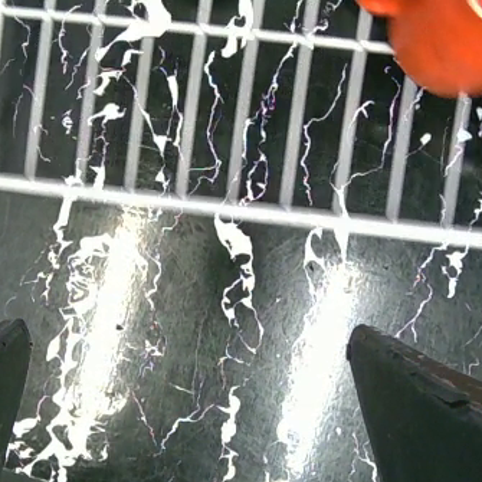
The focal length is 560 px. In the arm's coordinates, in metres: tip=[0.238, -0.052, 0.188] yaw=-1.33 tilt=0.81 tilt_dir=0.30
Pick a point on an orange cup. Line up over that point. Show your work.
Orange cup: at (475, 10)
Spot straight below the gripper: (213, 279)
Gap right in the image ≈ 0.103 m
Gap up in the image ≈ 0.114 m
Image right, in the arm's axes = (cos(yaw), sin(yaw)) = (cos(-1.33), sin(-1.33)) = (0.238, -0.971)
Image up, in the arm's axes = (-sin(yaw), cos(yaw)) = (0.971, 0.238)
Move = gap right · image right + gap up · image up = 0.103 · (0.238, -0.971) + 0.114 · (0.971, 0.238) = (0.135, -0.073) m
Goal = tip + move = (0.238, -0.052) + (0.135, -0.073) = (0.373, -0.125) m
Distance to move = √(0.135² + (-0.073)²) = 0.153 m
Already lined up (within 0.02 m)? 0.153 ≥ 0.02, so no
